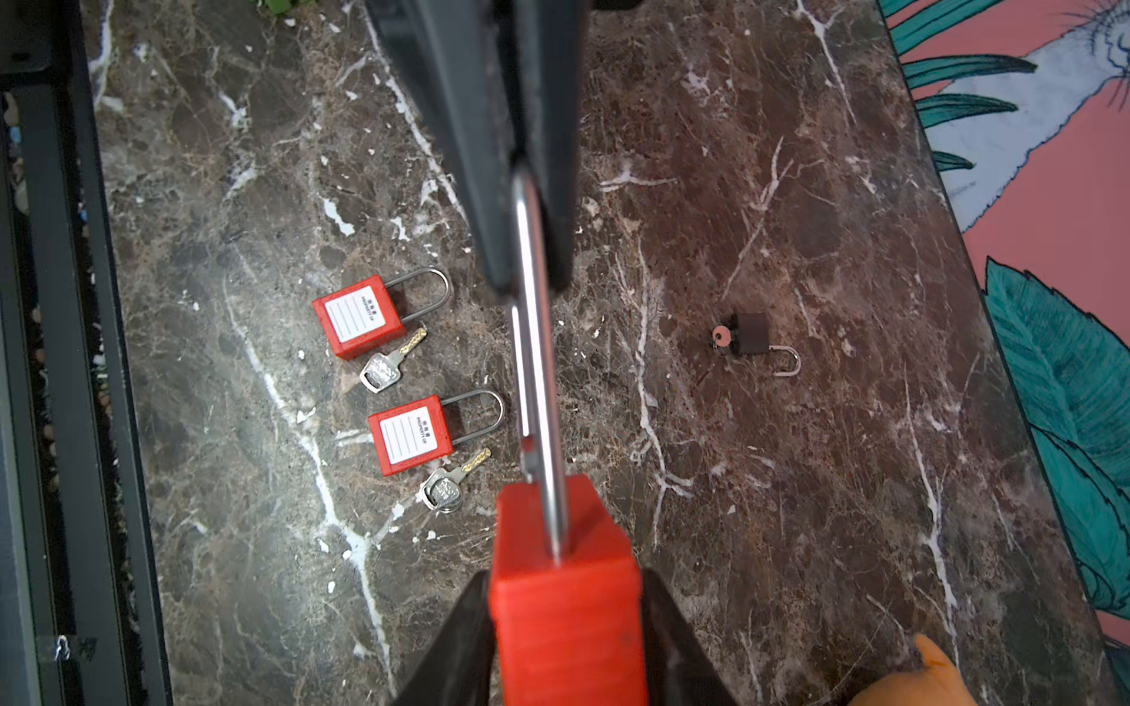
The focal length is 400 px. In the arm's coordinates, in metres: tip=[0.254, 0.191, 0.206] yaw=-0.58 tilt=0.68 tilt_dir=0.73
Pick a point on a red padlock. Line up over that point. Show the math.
Red padlock: at (565, 612)
Going straight down, the gripper lands at: (555, 590)
Gap right in the picture: about -0.004 m
Gap up in the picture: about 0.006 m (as if seen from straight overhead; perspective puts the point's pixel below the landing spot)
Picture right, in the arm's axes = (cos(yaw), sin(yaw)) = (cos(-0.58), sin(-0.58)) = (0.836, -0.548)
Picture up, in the arm's axes = (-sin(yaw), cos(yaw)) = (0.548, 0.836)
Move = gap right * picture right + gap up * picture up = -0.004 * (0.836, -0.548) + 0.006 * (0.548, 0.836) = (0.000, 0.007) m
Target = tip + move = (0.254, 0.191) + (0.000, 0.007) = (0.254, 0.198) m
Distance to move = sqrt(0.000^2 + 0.007^2) = 0.007 m
Lined up to begin with (within 0.02 m)? 0.007 < 0.02, so yes
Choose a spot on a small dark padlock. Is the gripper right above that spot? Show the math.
Small dark padlock: at (751, 336)
Going straight down, the gripper lands at: (555, 590)
Gap right in the picture: about 0.203 m
Gap up in the picture: about 0.112 m
Picture right, in the arm's axes = (cos(yaw), sin(yaw)) = (cos(-0.58), sin(-0.58)) = (0.836, -0.548)
Picture up, in the arm's axes = (-sin(yaw), cos(yaw)) = (0.548, 0.836)
Move = gap right * picture right + gap up * picture up = 0.203 * (0.836, -0.548) + 0.112 * (0.548, 0.836) = (0.231, -0.018) m
Target = tip + move = (0.254, 0.191) + (0.231, -0.018) = (0.485, 0.173) m
Distance to move = sqrt(0.231^2 + (-0.018)^2) = 0.232 m
Lined up (within 0.02 m)? 0.232 >= 0.02, so no
